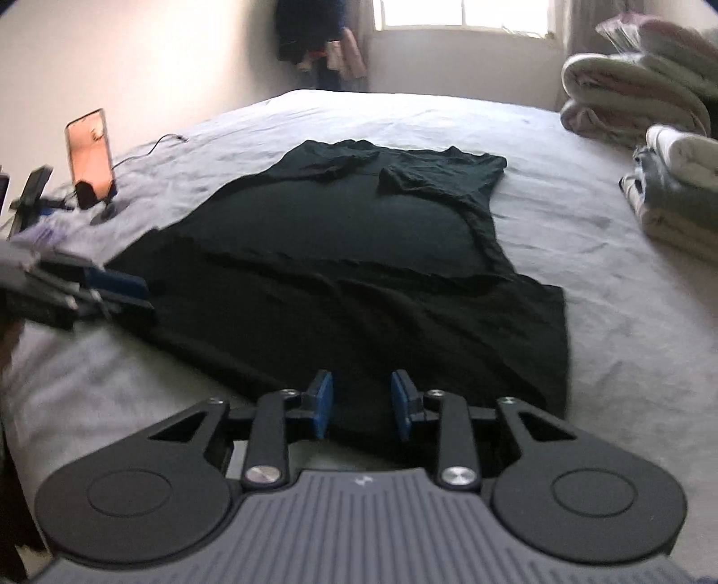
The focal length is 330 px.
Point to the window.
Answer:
[462, 11]

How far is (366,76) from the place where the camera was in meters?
2.19

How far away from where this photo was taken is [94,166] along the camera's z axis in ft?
1.21

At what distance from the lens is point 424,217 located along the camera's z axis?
0.30m

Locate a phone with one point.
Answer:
[88,151]

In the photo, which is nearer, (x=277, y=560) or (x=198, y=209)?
(x=277, y=560)

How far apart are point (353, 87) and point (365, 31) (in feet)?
1.64

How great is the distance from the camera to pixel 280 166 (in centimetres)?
45.1

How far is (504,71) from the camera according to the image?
1.76m

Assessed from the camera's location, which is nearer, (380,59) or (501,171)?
(501,171)

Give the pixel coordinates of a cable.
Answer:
(179, 137)

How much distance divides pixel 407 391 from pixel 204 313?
0.518ft

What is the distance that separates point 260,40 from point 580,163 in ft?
7.78

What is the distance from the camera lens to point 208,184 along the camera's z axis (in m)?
0.44

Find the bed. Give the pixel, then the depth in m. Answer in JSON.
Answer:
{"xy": [606, 313], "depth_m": 0.183}

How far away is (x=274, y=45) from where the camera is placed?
75.05 inches

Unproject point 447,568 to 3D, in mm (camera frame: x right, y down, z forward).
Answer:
(12, 38, 34)

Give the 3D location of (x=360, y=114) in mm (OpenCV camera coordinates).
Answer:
(-6, -523, 847)

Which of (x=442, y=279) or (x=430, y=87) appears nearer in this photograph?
(x=442, y=279)

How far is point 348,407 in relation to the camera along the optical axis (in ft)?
0.46

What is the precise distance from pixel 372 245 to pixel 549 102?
2.33m
